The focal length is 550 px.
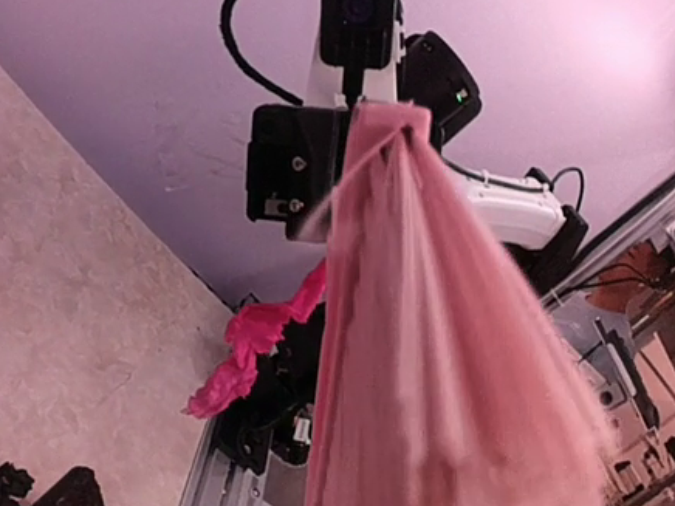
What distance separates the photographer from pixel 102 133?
716mm

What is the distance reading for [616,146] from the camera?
0.723 meters

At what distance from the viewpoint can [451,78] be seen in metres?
0.336

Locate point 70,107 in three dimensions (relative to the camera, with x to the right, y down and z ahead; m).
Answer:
(-0.381, -0.208, 0.700)

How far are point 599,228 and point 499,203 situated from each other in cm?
40.5

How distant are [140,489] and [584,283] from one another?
696mm

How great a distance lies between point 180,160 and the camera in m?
0.733

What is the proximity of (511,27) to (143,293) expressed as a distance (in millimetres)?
575

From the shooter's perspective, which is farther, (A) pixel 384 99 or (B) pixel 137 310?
(B) pixel 137 310

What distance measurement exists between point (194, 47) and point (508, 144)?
1.466 feet

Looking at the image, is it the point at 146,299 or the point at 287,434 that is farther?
the point at 287,434

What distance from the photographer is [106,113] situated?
0.705 m

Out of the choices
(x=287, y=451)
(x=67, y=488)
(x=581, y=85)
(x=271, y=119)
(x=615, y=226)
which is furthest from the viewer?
(x=615, y=226)

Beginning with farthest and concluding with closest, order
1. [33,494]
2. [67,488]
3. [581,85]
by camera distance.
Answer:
[581,85]
[33,494]
[67,488]

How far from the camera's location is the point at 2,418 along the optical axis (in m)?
0.337

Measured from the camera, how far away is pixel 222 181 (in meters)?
0.744

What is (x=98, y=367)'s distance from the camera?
461 mm

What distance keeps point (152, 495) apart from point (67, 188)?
0.371 meters

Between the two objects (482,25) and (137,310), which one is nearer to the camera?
(137,310)

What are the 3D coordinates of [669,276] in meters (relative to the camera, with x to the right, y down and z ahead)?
(0.520, 0.042, 0.750)

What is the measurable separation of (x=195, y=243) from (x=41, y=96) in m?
0.322

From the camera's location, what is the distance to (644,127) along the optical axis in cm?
71.0

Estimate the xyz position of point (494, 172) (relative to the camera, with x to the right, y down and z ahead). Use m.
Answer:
(0.220, -0.110, 0.738)
